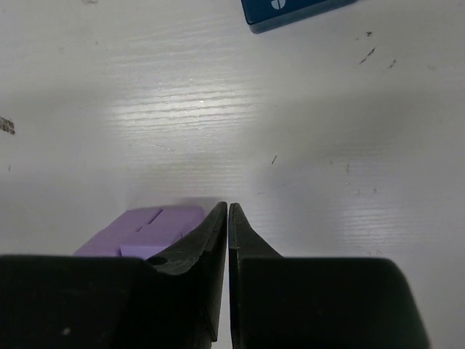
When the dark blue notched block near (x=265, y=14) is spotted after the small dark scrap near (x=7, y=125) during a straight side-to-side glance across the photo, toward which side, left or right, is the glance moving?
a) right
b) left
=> a
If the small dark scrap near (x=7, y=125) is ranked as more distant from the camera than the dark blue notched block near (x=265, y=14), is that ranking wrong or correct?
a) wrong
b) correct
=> b
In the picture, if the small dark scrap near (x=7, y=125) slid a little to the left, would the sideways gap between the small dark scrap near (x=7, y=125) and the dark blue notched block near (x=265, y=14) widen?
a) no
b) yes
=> b
